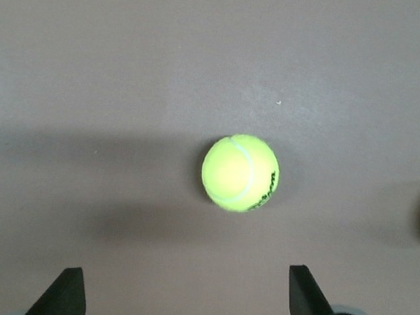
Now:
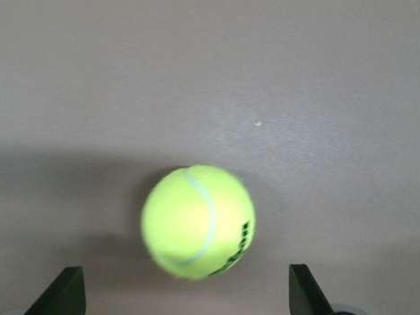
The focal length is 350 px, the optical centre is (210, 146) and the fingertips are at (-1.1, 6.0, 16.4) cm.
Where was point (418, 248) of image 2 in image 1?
[400, 191]
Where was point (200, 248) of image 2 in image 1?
[243, 189]
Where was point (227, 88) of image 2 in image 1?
[255, 77]
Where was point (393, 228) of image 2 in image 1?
[381, 176]
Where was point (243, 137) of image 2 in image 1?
[268, 113]
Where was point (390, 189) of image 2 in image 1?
[379, 148]
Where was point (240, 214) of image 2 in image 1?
[269, 167]
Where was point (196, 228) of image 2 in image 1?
[240, 176]
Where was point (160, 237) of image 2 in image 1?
[216, 183]
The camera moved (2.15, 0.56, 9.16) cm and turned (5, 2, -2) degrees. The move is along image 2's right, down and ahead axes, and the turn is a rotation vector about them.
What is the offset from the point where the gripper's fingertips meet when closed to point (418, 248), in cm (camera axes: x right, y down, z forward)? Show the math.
Same point in image 1: (400, 191)
Lens distortion: small
With the camera's turn undone = (400, 191) rotated by (-5, -2, 2) degrees = (385, 228)
Shift in x = 385 − 418 = -33 px
Pixels from centre = 385 − 210 = 175 px
Depth = (focal length × move right − pixels from centre × move ahead) / shift = (350 × 2.15 − 175 × 9.16) / (-33) = (752.5 − 1603) / (-33) = -850.5 / (-33) = 25.8 cm
Right of the camera ≈ 15.6 cm
Down from the camera ≈ 7.6 cm
From the fingertips = (right, down, depth) − fingertips = (15.6, 7.6, 25.8) − (-1.1, 6.0, 16.4) = (16.7, 1.6, 9.4) cm
Would the fingertips close on that exact spot? no
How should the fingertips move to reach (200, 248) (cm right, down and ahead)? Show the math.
Same point in image 1: (243, 189)
Lens distortion: small
With the camera's turn undone = (243, 189) rotated by (-5, -2, 2) degrees = (229, 221)
Shift in x = 229 − 200 = 29 px
Pixels from centre = 229 − 210 = 19 px
Depth = (focal length × move right − pixels from centre × move ahead) / shift = (350 × 2.15 − 19 × 9.16) / 29 = (752.5 − 174.04) / 29 = 578.46 / 29 = 19.9 cm
Right of the camera = (x − centre x) × depth / focal length = (200 − 210) × 19.9 / 350 = -0.6 cm
Down from the camera = (y − centre y) × depth / focal length = (248 − 146) × 19.9 / 350 = 5.8 cm
From the fingertips = (right, down, depth) − fingertips = (-0.6, 5.8, 19.9) − (-1.1, 6.0, 16.4) = (0.5, -0.2, 3.5) cm
Would the fingertips close on that exact spot? no
